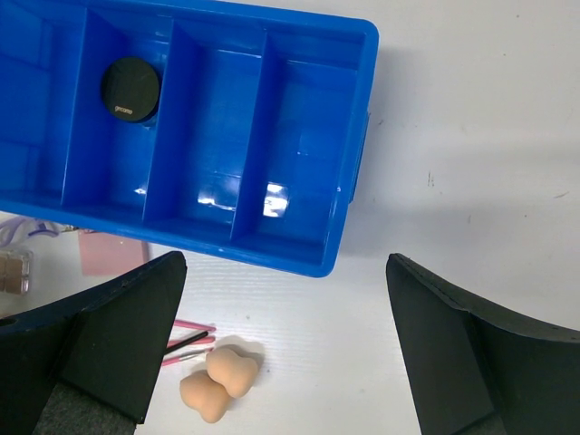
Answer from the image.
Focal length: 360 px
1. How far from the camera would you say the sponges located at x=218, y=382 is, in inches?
14.3
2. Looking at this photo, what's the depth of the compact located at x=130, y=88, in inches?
13.3
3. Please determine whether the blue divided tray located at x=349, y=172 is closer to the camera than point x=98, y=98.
yes
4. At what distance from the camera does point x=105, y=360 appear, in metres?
0.090
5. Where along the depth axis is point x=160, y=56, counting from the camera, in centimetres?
36.0
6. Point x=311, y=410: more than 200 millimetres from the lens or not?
yes
